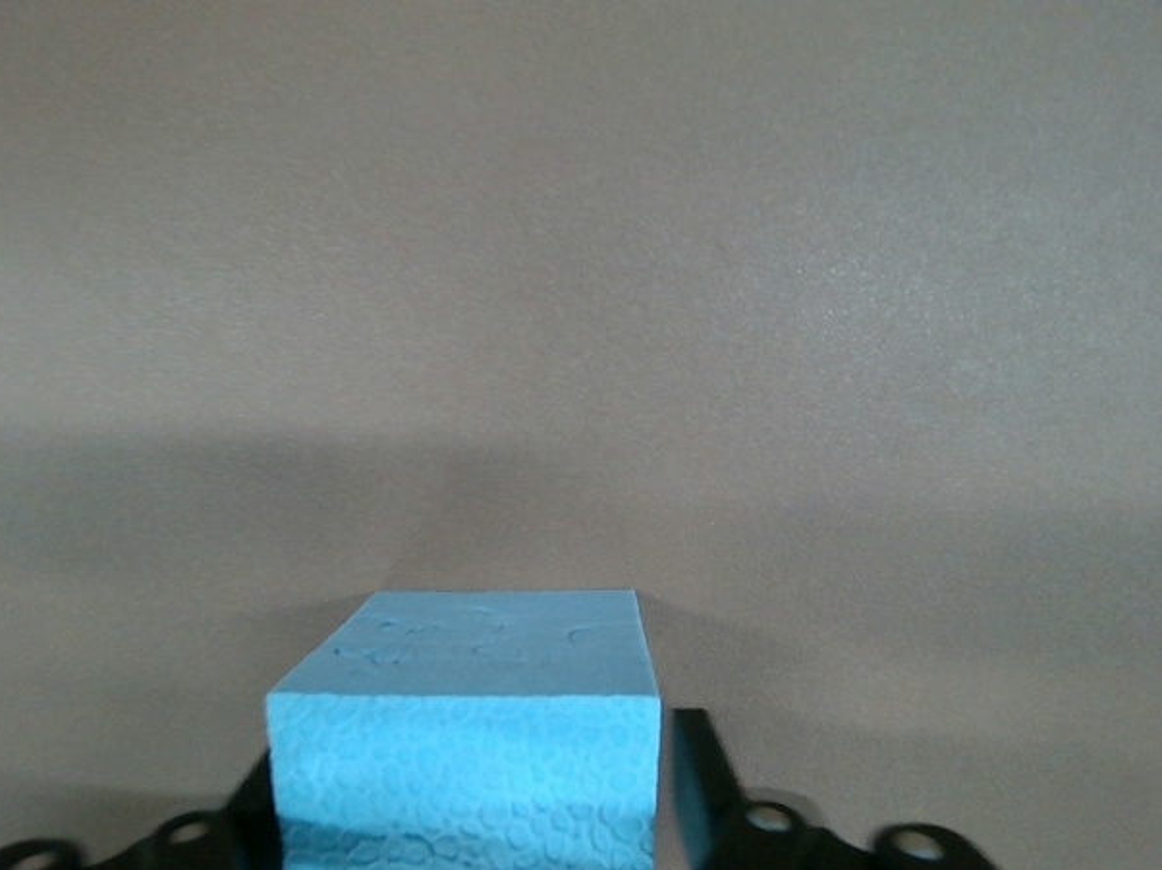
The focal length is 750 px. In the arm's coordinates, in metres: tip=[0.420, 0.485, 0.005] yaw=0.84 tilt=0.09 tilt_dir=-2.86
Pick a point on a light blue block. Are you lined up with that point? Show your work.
Light blue block: pixel (468, 753)
Spot straight below the gripper: (499, 737)
Offset right in the image ≈ 0.003 m
Offset up in the image ≈ 0.020 m, after correcting for the viewing angle (in raw pixels, the point is below the landing spot)
Image right, in the arm's axes = (cos(yaw), sin(yaw)) = (cos(0.84), sin(0.84)) = (0.667, 0.745)
Image up, in the arm's axes = (-sin(yaw), cos(yaw)) = (-0.745, 0.667)
Move = offset right × image right + offset up × image up = 0.003 × (0.667, 0.745) + 0.020 × (-0.745, 0.667) = (-0.013, 0.016) m
Target = tip + move = (0.420, 0.485) + (-0.013, 0.016) = (0.407, 0.501) m
Distance to move = √((-0.013)² + 0.016²) = 0.021 m
Lined up (within 0.02 m)? 0.021 ≥ 0.02, so no
